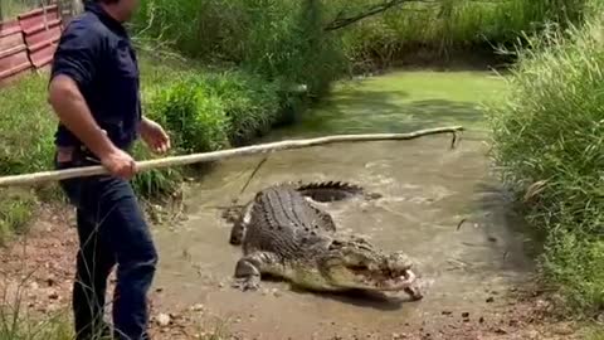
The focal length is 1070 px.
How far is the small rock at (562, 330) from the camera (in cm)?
522.7
